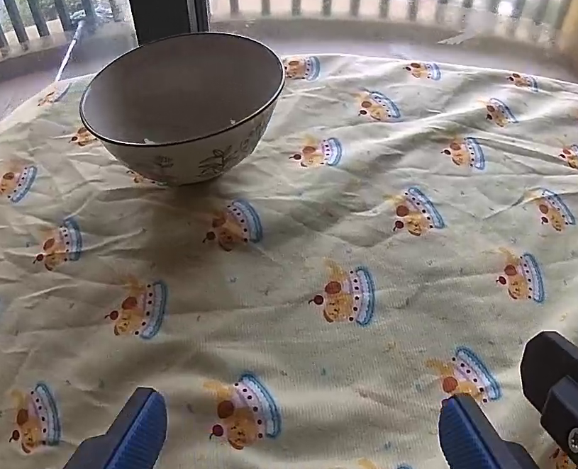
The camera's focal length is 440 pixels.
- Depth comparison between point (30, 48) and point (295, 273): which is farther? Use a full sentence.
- Between point (30, 48) and point (295, 273), the more distant from the lens is point (30, 48).
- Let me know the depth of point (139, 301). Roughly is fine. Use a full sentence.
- In this image, the depth of point (139, 301) is roughly 9 inches.
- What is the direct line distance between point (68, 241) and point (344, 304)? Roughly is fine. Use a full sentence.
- Point (68, 241) and point (344, 304) are 7 inches apart.
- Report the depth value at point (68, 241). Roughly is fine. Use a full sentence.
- The z-distance from the camera to point (68, 241) is 10 inches.
